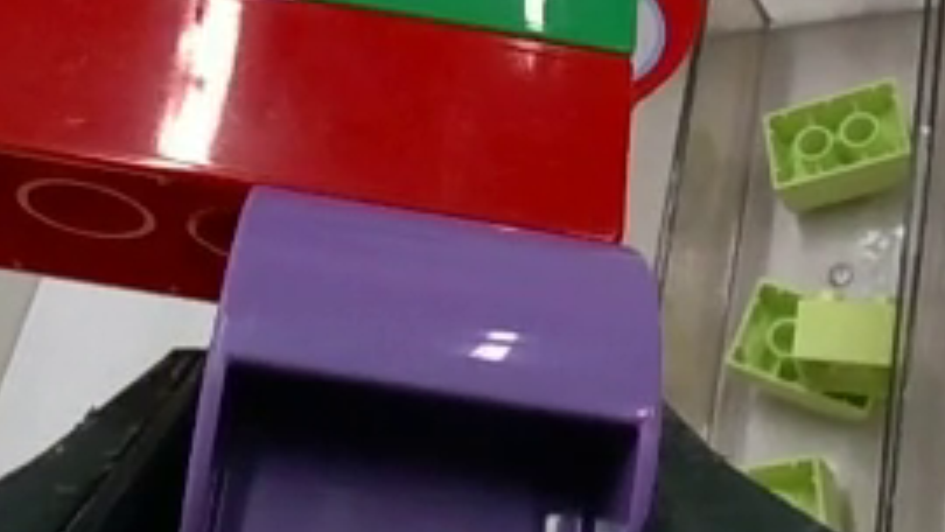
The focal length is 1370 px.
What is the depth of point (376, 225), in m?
0.113
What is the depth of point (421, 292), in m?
0.107
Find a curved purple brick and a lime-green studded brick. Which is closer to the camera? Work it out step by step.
Curved purple brick: pixel (428, 390), depth ≈ 10.2 cm
Lime-green studded brick: pixel (834, 145), depth ≈ 47.5 cm
Comparison: 10.2 < 47.5
Answer: curved purple brick
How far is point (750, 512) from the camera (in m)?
0.097
